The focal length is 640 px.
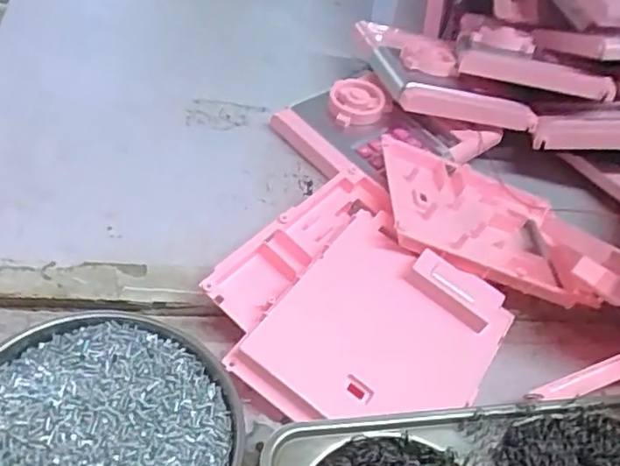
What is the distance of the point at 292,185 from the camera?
1.663 feet

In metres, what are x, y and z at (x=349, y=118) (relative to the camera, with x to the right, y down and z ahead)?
(0.034, -0.096, 0.535)

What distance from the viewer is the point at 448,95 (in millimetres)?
531

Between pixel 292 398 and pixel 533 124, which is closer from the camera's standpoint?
pixel 292 398

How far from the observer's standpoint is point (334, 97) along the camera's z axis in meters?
0.54

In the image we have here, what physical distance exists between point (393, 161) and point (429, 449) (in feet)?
0.79

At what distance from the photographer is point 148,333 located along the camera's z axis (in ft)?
1.16

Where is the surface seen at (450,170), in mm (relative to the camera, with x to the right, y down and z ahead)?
(115, -51, 523)

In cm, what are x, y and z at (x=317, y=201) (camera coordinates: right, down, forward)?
(0.5, -2.2, 44.4)

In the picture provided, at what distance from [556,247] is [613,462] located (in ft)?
0.75

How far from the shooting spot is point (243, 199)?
474mm

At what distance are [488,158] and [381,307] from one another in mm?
274

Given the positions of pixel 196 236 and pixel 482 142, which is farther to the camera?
pixel 482 142

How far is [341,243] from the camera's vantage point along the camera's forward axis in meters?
0.41

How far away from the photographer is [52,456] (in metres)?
0.30

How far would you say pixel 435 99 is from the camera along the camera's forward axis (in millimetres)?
522

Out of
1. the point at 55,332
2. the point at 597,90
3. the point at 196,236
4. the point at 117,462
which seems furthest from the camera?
the point at 597,90

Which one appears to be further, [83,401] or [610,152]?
[610,152]

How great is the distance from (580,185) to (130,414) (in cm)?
47.4

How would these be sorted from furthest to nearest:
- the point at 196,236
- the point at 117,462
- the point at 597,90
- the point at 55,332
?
the point at 597,90
the point at 196,236
the point at 55,332
the point at 117,462

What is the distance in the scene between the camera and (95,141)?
49.1 centimetres

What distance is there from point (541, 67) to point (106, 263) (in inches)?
15.42

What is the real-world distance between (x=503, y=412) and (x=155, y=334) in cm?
19.2
